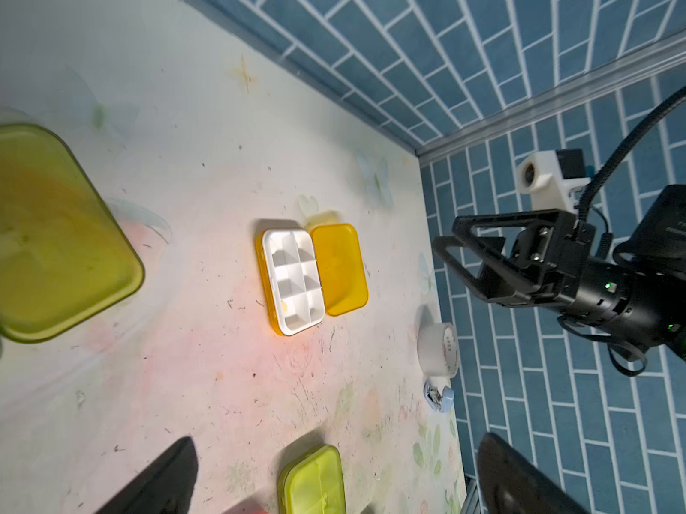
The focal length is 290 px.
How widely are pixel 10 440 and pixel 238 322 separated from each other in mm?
137

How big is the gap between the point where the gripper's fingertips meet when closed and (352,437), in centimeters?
28.8

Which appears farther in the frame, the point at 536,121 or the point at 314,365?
the point at 536,121

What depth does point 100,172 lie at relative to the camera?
0.185 m

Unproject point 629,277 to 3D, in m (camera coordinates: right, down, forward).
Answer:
(0.228, 0.016, 0.234)

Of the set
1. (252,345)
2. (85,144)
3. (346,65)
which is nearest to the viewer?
(85,144)

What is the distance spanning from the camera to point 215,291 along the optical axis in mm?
232

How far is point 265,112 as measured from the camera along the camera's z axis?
308mm

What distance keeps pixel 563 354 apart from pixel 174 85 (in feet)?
2.374

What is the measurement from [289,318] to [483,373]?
0.555 m

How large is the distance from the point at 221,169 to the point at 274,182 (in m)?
0.059

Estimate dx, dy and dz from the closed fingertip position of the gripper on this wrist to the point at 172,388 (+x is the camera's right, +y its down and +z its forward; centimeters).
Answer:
(-11.8, 3.0, 10.3)

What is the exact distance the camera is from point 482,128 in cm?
62.8

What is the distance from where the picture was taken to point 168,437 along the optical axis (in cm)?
18.7

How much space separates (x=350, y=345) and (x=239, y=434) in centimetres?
16.9

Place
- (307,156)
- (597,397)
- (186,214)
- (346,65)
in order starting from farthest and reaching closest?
1. (597,397)
2. (346,65)
3. (307,156)
4. (186,214)

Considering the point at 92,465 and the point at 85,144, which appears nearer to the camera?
the point at 92,465

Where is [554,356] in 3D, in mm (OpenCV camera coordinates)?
(420, 187, 572)

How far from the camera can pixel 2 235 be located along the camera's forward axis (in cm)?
14.5

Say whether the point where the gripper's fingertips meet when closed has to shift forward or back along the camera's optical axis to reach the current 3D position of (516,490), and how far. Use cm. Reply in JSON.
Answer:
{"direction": "back", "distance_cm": 2.3}

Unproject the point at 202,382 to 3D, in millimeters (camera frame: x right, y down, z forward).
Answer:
(-108, 90, 212)

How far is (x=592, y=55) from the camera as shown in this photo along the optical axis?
0.475m

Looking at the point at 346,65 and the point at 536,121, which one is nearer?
the point at 346,65

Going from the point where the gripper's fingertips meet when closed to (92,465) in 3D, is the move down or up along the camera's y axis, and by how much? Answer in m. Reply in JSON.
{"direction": "down", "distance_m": 0.056}

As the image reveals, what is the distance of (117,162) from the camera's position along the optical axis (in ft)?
0.635

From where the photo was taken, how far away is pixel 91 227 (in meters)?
0.175

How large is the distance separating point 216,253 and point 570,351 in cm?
65.6
